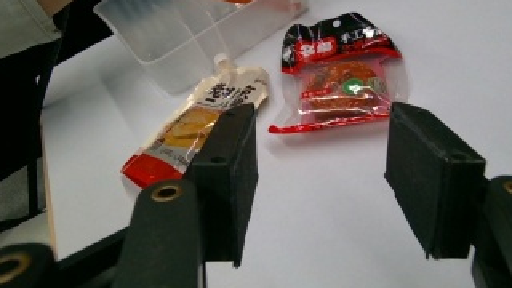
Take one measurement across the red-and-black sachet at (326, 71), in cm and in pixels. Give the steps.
Actual span ≈ 11.7 cm
Endpoints: (282, 79), (402, 60)
Span in the image = √((402 − 282)² + (79 − 60)²) = 121 px
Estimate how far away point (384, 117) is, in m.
0.264
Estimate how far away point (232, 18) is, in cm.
38.6
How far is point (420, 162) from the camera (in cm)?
8.2
